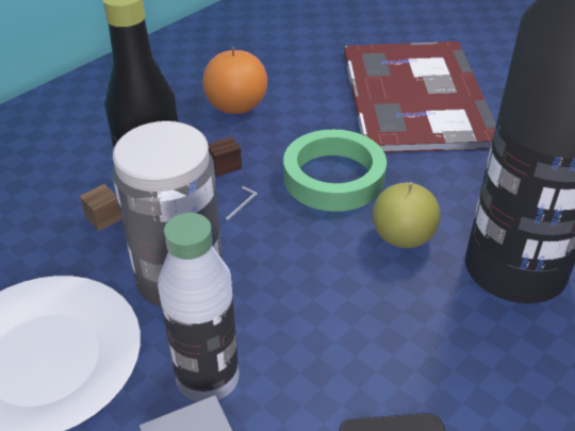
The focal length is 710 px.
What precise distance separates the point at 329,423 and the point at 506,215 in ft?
0.690

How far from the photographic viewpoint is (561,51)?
0.464m

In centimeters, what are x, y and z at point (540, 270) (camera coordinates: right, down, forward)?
(20.3, 4.5, 58.7)

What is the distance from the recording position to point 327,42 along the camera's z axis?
948 millimetres

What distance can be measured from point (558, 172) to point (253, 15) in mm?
599

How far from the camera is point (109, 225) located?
686mm

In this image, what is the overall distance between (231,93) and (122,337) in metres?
0.323

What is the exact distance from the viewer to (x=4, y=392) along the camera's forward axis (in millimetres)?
542

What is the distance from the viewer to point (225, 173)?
74.4 centimetres

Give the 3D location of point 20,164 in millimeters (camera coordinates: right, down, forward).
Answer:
(-289, -55, 759)

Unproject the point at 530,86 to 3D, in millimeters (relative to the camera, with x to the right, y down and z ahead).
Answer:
(165, -88, 494)

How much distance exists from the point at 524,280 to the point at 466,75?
0.348 m

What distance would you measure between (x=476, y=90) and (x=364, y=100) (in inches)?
5.16

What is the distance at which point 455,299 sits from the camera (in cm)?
61.8

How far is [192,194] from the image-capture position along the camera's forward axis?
0.527m

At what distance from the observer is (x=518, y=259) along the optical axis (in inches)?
22.96

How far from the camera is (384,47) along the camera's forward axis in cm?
91.4
